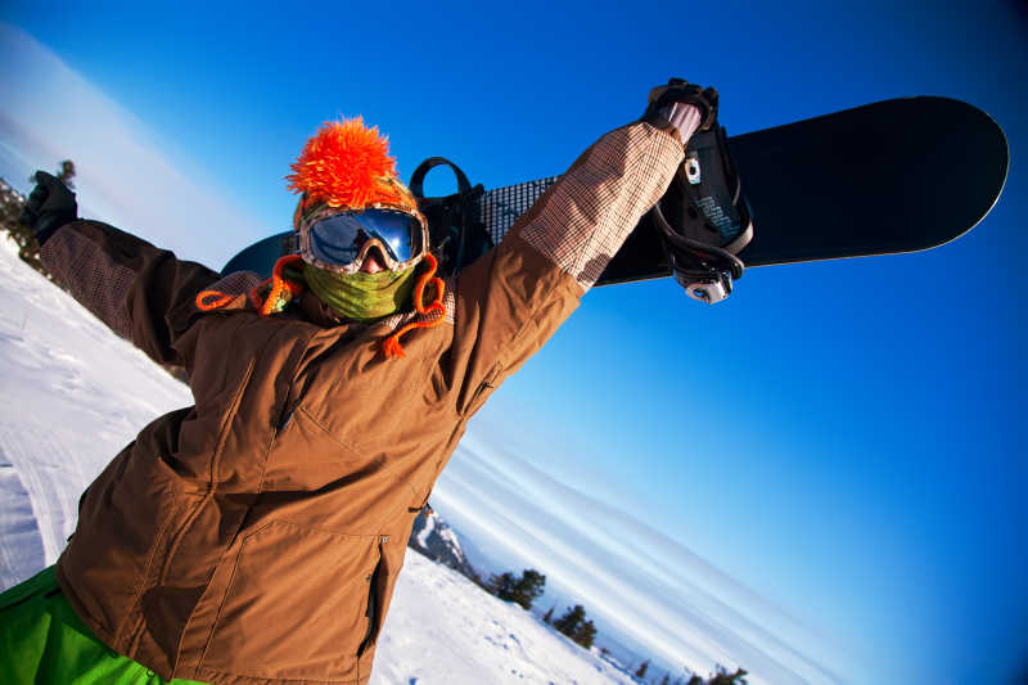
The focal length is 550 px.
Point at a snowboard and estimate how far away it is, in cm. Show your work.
Location: (807, 186)
Endpoints: (222, 270), (1006, 161)
Size in the image = √((1006 − 222)² + (270 − 161)²) = 792 px
Physical size ≈ 143.2 cm
Distance = focal length × physical size / size in the image = 550 × 143.2 / 792 = 99.4 cm
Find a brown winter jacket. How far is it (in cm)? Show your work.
Location: (310, 437)
Endpoints: (89, 622), (664, 134)
Size in the image = √((664 − 89)² + (622 − 134)²) = 754 px
Physical size ≈ 96.0 cm
Distance = focal length × physical size / size in the image = 550 × 96.0 / 754 = 70.0 cm
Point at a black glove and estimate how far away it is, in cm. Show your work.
Location: (48, 207)
Endpoints: (40, 244), (57, 177)
Size in the image = √((57 − 40)² + (244 − 177)²) = 69 px
Physical size ≈ 12.1 cm
Distance = focal length × physical size / size in the image = 550 × 12.1 / 69 = 96.4 cm
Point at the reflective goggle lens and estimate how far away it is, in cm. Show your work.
Location: (363, 230)
Endpoints: (311, 239), (420, 233)
Size in the image = √((420 − 311)² + (239 − 233)²) = 109 px
Physical size ≈ 15.2 cm
Distance = focal length × physical size / size in the image = 550 × 15.2 / 109 = 76.7 cm
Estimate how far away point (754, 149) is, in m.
1.054
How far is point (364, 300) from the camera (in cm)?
75.2
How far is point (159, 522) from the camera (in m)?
0.670
